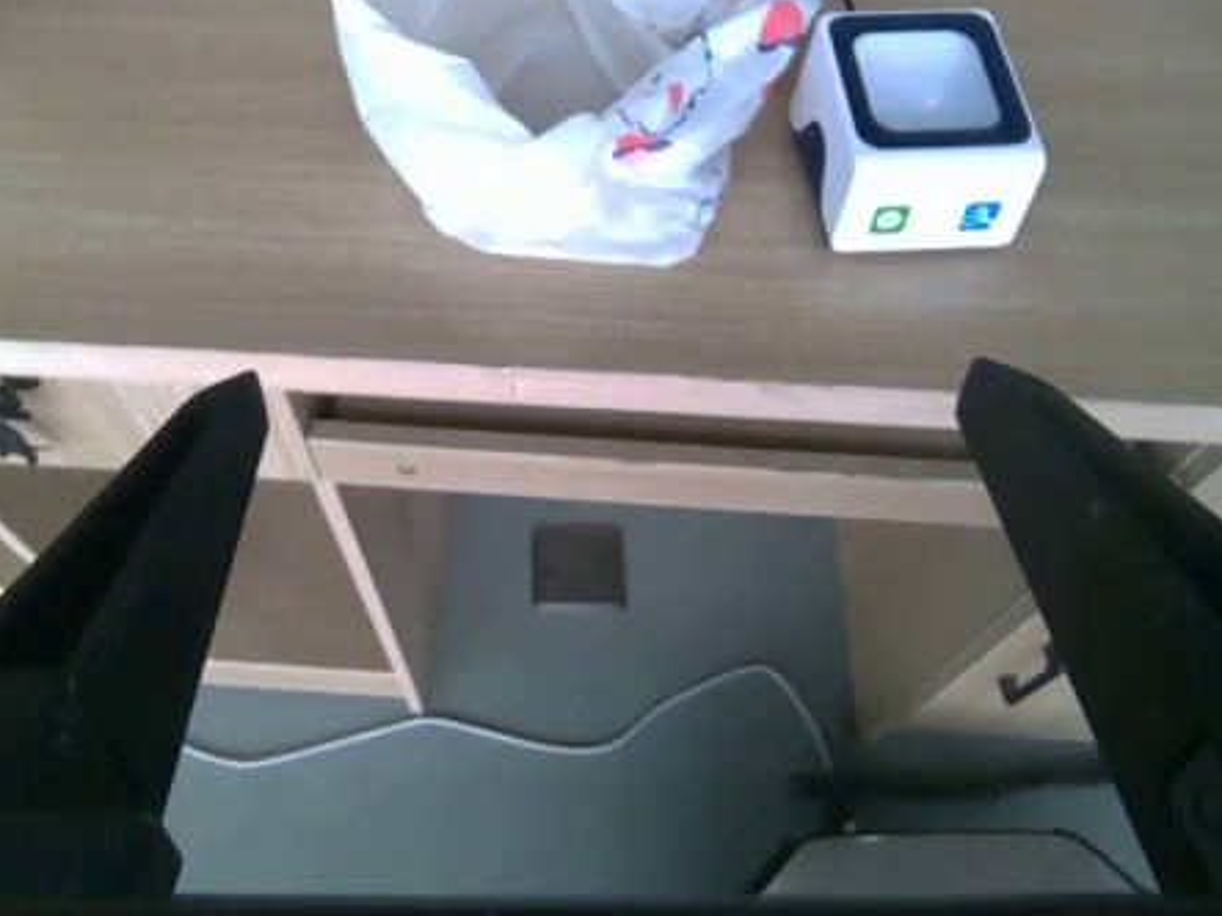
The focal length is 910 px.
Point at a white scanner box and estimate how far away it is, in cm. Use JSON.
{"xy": [919, 144], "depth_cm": 41.6}
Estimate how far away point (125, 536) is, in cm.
9.5
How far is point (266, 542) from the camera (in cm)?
100.5
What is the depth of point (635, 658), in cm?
106.0
